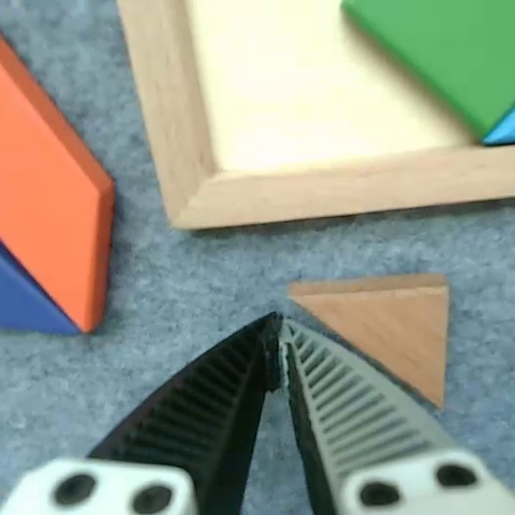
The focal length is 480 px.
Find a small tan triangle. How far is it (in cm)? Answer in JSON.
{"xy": [387, 322], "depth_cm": 10.8}
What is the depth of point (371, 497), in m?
0.073
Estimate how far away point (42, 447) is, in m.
0.130
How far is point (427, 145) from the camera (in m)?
0.097
